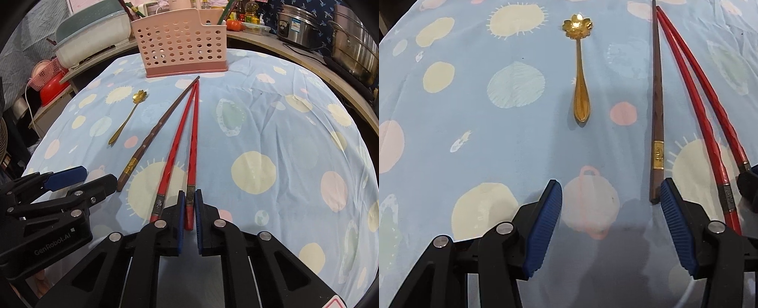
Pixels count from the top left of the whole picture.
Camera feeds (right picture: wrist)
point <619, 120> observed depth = 6.1 inches.
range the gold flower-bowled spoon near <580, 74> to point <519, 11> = 4.9 inches.
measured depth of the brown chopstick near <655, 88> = 6.3 inches.
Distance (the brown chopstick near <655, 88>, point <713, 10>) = 7.5 inches.
